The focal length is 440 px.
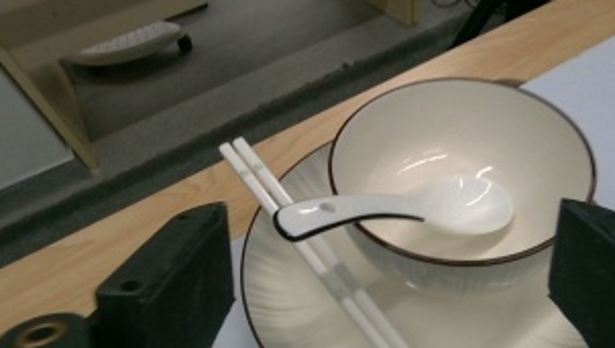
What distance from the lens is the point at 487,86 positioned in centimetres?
22.0

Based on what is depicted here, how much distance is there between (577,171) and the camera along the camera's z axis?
0.182m

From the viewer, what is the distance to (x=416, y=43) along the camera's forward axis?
1.457 meters

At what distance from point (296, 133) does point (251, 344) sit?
18.5 centimetres

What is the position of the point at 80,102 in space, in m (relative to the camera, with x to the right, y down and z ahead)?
(-0.750, -0.234, 1.554)

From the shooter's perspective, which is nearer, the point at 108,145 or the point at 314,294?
the point at 314,294

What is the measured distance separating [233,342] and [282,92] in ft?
3.998

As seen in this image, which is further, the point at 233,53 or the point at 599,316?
the point at 233,53

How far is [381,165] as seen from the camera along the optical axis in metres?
0.224

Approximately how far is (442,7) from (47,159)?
134.4cm

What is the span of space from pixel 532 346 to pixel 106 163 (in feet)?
4.316

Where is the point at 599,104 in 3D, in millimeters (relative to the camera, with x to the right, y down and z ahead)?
(203, -48, 292)

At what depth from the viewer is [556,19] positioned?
15.82 inches

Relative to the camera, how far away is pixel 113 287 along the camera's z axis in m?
0.070

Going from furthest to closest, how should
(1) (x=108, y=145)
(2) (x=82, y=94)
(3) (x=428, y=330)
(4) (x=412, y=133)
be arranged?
1. (2) (x=82, y=94)
2. (1) (x=108, y=145)
3. (4) (x=412, y=133)
4. (3) (x=428, y=330)

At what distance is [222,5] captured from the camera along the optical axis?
185.9cm

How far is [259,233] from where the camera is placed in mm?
236
